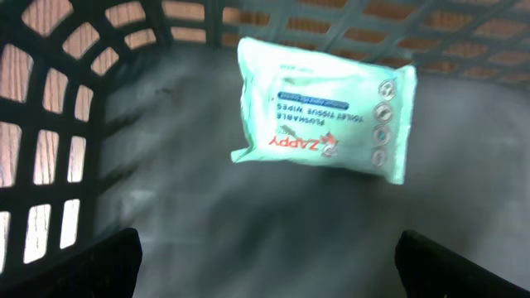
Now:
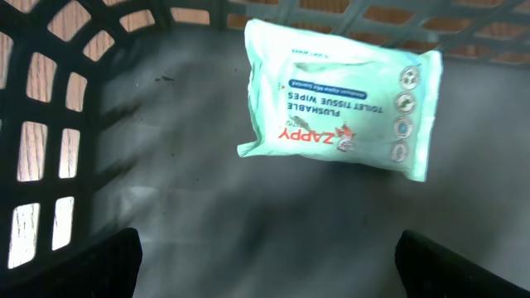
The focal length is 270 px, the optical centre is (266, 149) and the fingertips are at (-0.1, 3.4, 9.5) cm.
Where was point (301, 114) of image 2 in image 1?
[289, 123]
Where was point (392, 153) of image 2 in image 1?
[372, 158]
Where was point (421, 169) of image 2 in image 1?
[399, 172]
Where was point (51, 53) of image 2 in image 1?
[64, 69]
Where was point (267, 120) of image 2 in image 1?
[258, 128]
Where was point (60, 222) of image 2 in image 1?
[67, 223]
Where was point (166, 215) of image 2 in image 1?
[164, 217]
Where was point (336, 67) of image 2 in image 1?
[321, 81]
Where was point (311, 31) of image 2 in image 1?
[298, 48]
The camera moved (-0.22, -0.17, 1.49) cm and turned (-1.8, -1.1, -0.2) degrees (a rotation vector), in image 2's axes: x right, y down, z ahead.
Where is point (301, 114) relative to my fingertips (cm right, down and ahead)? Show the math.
Same point in image 1: (289, 123)
Lens distortion: small
Corrected for the turn = (289, 123) rotated by (1.8, 1.1, 0.2) degrees = (294, 114)
Parallax in x = 294 − 301 = -7 px, too small to triangulate
Depth by eye ≈ 15.2 cm
Right of the camera = (x − centre x) × depth ÷ focal length = (301 − 266) × 15.2 ÷ 270 = 2.0 cm
Down from the camera = (y − centre y) × depth ÷ focal length = (114 − 149) × 15.2 ÷ 270 = -2.0 cm
From the fingertips = (right, down, depth) − fingertips = (2.0, -2.0, 15.2) − (-0.1, 3.4, 9.5) = (2.1, -5.4, 5.7) cm
Would the fingertips close on that exact spot? no
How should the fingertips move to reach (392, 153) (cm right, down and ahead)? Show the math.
Same point in image 1: (372, 158)
Lens distortion: small
Corrected for the turn = (372, 158) rotated by (1.8, 1.1, 0.2) degrees = (378, 150)
Parallax in x = 378 − 392 = -14 px
Pixels from centre = 378 − 266 = 112 px
Depth = (focal length × move right − pixels from centre × move ahead) ÷ parallax = (270 × (-0.22) − 112 × 1.49) ÷ (-14) = (-59.4 − 166.88) ÷ (-14) = -226.28 ÷ (-14) = 16.2 cm
Right of the camera = (x − centre x) × depth ÷ focal length = (392 − 266) × 16.2 ÷ 270 = 7.6 cm
Down from the camera = (y − centre y) × depth ÷ focal length = (153 − 149) × 16.2 ÷ 270 = 0.2 cm
From the fingertips = (right, down, depth) − fingertips = (7.6, 0.2, 16.2) − (-0.1, 3.4, 9.5) = (7.7, -3.2, 6.7) cm
Would the fingertips close on that exact spot? no
